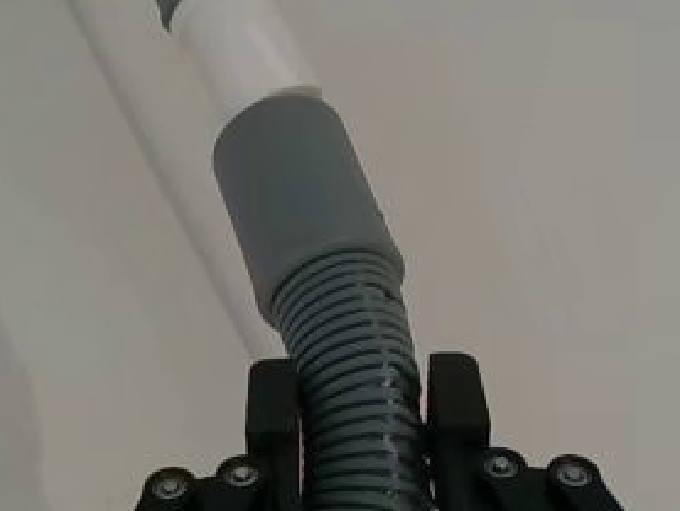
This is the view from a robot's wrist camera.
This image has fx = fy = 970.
Range to pixel column 482, row 487?
155 mm

How far does pixel column 143, row 300 lie from the point of view of this shot?
453 mm

What's the distance between pixel column 143, row 300 and pixel column 231, row 318?
54 mm

What distance is pixel column 165, row 241 from the camera at?
492 mm

depth from camera for pixel column 231, row 318
490 mm

What distance separates pixel column 440, row 180 from the camera?
490 mm

